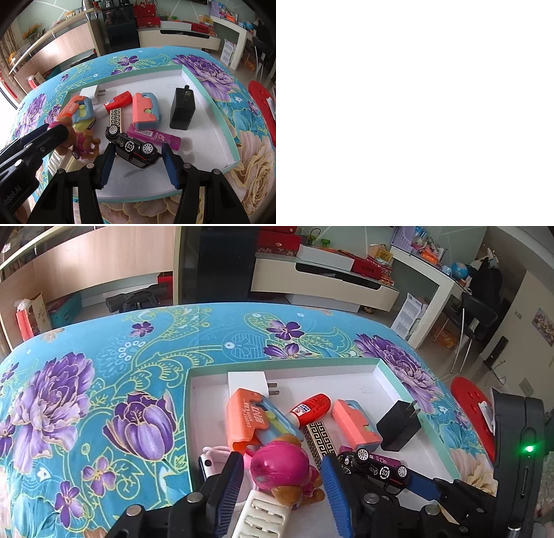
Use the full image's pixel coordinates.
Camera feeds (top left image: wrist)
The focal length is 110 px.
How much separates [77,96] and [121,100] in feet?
0.286

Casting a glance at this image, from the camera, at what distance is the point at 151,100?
169 mm

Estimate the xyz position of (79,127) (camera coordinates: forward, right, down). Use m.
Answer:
(0.131, -0.081, 0.013)

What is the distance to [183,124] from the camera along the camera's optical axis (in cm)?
14.2

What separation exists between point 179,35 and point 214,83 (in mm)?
1241

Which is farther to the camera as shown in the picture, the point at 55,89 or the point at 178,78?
the point at 55,89

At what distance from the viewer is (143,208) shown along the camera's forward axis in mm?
103

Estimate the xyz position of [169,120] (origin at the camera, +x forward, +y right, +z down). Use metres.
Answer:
(0.165, 0.052, 0.003)

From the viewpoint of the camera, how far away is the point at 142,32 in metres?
0.902

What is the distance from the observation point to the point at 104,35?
102.5 centimetres

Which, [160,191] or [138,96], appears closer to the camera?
[160,191]

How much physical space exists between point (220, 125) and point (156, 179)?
0.127m

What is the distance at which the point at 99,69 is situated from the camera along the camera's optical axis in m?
0.290

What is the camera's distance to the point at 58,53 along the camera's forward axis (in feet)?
3.082

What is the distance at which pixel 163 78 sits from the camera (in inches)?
9.01

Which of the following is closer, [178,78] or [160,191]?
[160,191]

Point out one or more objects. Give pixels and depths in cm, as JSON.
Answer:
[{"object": "purple tube", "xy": [155, 137], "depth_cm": 14.4}]

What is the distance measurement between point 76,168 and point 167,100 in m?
0.198
